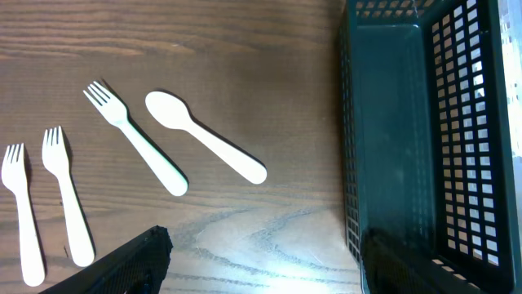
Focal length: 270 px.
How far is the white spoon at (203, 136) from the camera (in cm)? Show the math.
Physical size ≈ 16.5 cm
Opposite edges: (148, 95), (263, 181)
Apparent size = √((263 − 148)² + (181 − 95)²) = 144 px
Depth = focal length × physical size ÷ apparent size = 270 × 16.5 ÷ 144 = 30.9 cm
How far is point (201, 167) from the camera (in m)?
0.30
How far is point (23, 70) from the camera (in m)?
0.31
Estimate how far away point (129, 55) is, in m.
0.31
